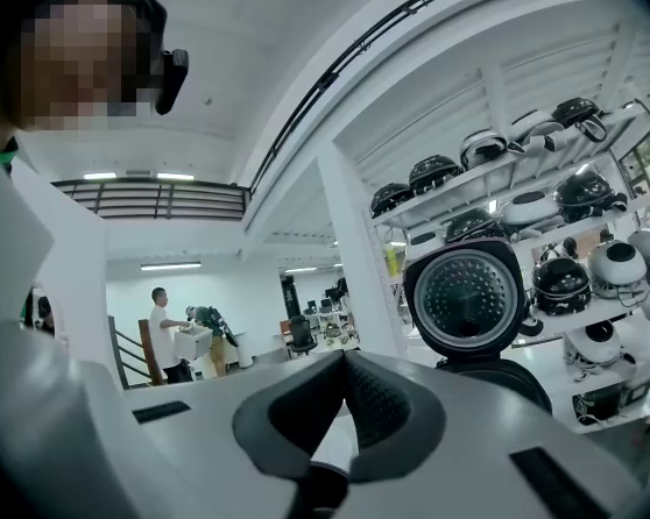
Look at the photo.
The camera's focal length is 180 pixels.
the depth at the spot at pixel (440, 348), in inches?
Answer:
13.5 inches
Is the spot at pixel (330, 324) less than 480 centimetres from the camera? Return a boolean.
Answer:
False
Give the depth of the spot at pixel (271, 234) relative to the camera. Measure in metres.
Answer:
3.571 metres
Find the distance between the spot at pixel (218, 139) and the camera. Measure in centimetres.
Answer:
395.7 centimetres
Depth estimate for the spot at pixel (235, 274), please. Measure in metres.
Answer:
4.113 metres
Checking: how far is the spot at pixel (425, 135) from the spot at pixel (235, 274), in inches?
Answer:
178.2 inches
